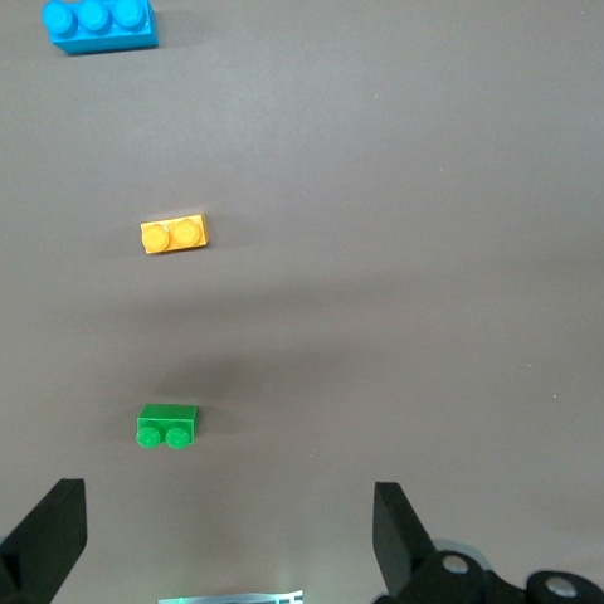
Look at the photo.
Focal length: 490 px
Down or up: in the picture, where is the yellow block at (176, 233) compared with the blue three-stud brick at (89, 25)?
Down.
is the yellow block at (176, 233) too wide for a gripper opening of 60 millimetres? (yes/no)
No.
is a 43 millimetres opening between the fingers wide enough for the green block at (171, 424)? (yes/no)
No.
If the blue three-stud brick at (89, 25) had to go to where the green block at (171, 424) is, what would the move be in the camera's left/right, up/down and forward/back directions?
55 millimetres right, then 381 millimetres down, then 104 millimetres forward.
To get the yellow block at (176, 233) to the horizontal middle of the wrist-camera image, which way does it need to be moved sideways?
Right.
